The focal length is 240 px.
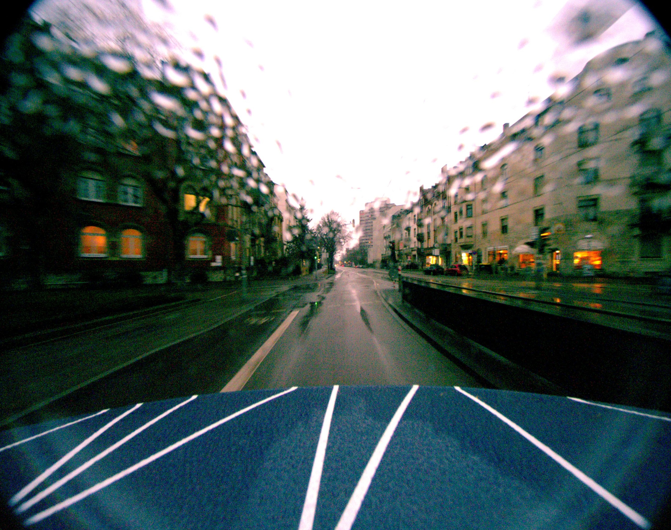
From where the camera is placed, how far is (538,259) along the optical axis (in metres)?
25.3

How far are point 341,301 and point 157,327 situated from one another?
6.84 meters

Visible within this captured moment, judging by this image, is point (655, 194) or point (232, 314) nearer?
point (232, 314)

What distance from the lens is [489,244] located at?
108ft

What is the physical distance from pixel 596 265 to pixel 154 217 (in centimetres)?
4047

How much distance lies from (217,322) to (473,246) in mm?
38776

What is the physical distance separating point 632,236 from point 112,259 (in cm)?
4191

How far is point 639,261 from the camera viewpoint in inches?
784

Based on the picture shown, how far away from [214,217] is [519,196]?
3329 cm

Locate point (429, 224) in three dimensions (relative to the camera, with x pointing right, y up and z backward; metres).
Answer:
(21.05, 9.81, -53.68)

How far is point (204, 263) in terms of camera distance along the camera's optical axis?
2063cm

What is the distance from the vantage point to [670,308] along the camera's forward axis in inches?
287

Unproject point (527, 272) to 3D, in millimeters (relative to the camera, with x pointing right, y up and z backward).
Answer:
(10951, -306, -13560)

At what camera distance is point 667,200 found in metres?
19.0

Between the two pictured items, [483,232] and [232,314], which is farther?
[483,232]

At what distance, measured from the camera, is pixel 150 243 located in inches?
736

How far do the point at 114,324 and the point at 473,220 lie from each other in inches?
1623

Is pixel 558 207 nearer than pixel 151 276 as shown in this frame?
No

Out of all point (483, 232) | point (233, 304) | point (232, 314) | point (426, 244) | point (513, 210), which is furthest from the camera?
point (426, 244)

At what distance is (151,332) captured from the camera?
6311 millimetres

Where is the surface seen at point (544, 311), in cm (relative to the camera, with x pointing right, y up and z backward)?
(1735, -369, -1966)

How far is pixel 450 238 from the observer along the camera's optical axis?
1727 inches

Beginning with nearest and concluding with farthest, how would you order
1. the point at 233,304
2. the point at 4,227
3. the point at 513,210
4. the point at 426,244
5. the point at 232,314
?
the point at 232,314 → the point at 233,304 → the point at 4,227 → the point at 513,210 → the point at 426,244
